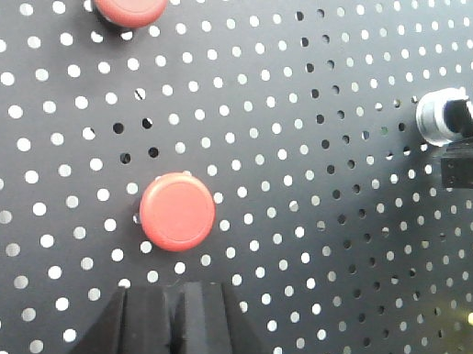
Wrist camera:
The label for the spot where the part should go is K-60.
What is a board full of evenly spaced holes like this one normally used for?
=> Hanging or mounting things
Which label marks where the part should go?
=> K-60
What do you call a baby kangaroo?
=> A joey
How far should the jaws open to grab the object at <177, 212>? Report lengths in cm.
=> Roughly 3.9cm.
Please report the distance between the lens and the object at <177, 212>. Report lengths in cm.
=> 22.1cm.
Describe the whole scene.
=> A dark board covered in rows of small round holes fills most of the view. Two round red pieces are mounted on it, one near the middle and one cut off at the top. A white and black object sticks out at the right, and dark gripper parts show at the bottom.
